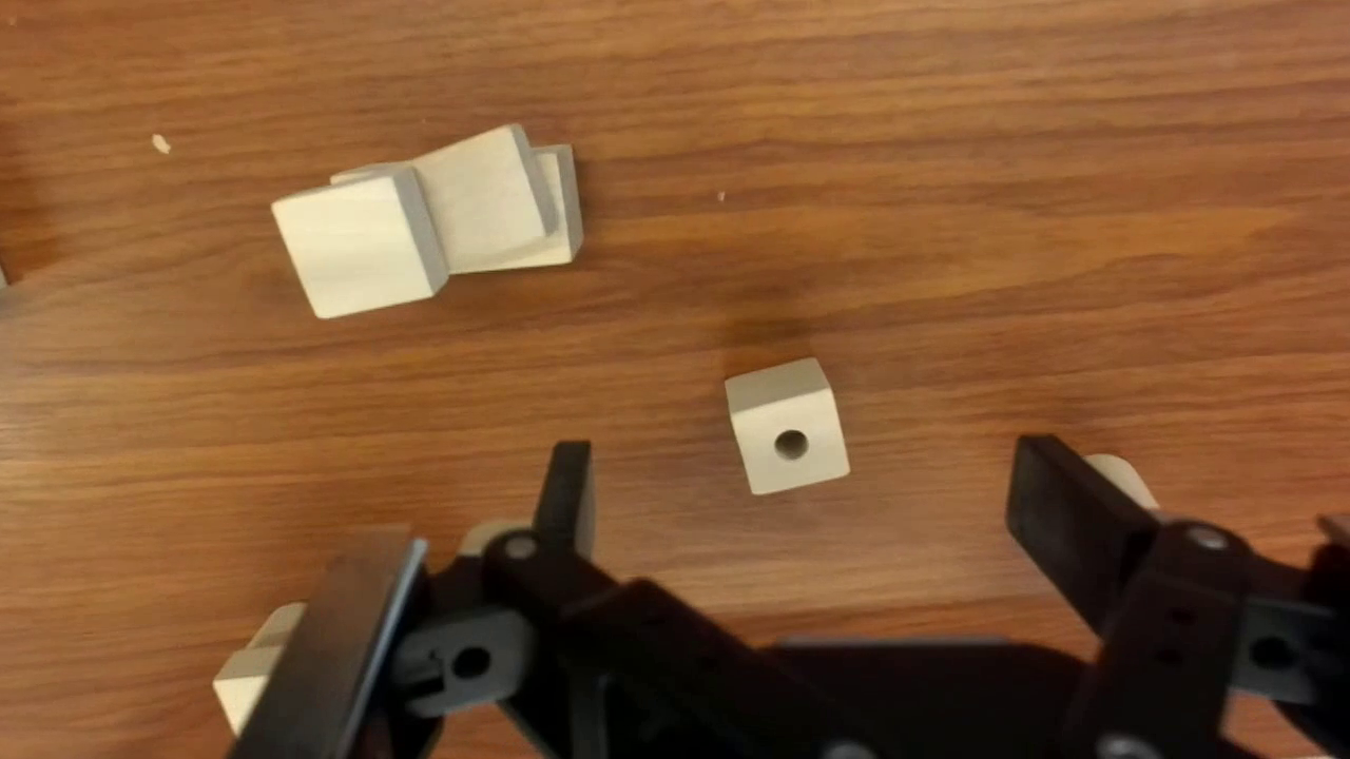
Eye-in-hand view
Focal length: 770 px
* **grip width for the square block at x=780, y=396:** 30 mm.
